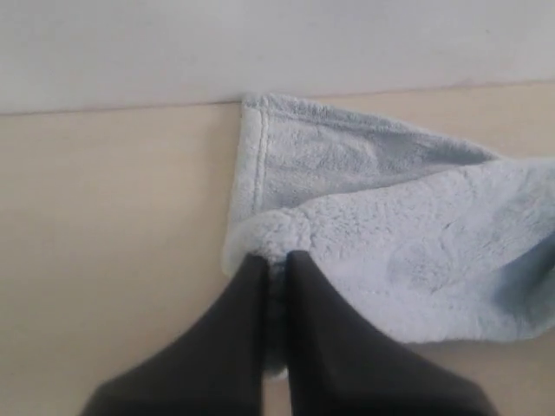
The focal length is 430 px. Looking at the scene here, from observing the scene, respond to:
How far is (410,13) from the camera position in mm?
333

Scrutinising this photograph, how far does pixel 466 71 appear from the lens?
420 millimetres

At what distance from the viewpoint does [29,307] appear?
0.844ft

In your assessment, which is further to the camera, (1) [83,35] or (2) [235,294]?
(1) [83,35]

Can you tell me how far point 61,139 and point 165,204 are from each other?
3.74 inches

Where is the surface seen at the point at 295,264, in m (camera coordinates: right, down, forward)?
(0.005, 0.019, 0.105)

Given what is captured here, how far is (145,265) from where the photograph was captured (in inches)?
11.18

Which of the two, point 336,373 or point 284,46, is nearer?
point 336,373

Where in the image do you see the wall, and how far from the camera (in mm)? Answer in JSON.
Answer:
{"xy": [259, 42], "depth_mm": 317}

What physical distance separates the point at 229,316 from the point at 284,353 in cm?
3.8

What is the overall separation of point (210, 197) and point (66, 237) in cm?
10.0

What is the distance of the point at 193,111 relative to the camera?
36.3 cm

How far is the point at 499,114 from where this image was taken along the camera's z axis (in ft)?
1.42

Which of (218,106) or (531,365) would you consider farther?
(218,106)

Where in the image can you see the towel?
(390, 233)

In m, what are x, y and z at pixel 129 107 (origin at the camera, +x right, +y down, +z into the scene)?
(-0.116, -0.065, 0.341)

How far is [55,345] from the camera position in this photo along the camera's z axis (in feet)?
0.82

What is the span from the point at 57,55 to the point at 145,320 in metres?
0.18

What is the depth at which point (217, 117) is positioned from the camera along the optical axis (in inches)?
14.36
